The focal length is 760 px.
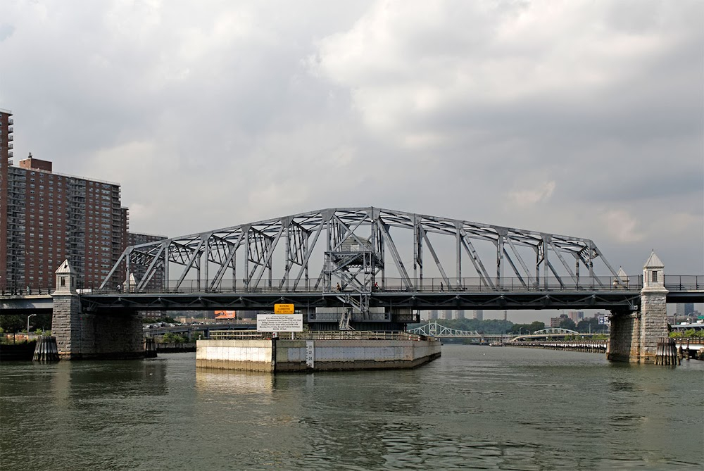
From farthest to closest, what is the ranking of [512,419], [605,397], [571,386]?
[571,386], [605,397], [512,419]

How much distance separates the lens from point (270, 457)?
3372 cm

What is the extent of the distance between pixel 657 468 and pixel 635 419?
46.2ft

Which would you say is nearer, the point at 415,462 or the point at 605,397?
the point at 415,462

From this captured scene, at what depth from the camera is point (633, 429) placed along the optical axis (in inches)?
1623

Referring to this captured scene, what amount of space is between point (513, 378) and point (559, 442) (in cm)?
4368

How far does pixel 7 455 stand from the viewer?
34.5 m

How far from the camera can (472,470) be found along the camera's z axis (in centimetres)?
3073

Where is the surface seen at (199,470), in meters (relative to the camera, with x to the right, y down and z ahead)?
(-6.31, 9.74, 31.34)

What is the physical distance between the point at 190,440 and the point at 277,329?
4091cm

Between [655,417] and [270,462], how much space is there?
26.0m

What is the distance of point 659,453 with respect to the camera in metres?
34.8

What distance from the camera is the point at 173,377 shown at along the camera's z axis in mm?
79375

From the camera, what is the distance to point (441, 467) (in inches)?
1235

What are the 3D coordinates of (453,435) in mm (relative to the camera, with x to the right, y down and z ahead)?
(5225, 10270, 38875)

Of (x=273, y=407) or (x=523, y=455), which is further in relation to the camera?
(x=273, y=407)

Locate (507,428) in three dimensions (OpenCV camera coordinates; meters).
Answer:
(8.48, 10.49, 41.16)

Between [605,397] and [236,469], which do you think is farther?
[605,397]

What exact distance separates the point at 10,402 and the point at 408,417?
29.8 metres

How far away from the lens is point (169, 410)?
49.5 m

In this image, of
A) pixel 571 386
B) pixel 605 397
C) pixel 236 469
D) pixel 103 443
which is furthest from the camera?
pixel 571 386

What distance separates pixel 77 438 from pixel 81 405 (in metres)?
15.0

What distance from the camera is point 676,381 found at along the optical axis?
73.0 m
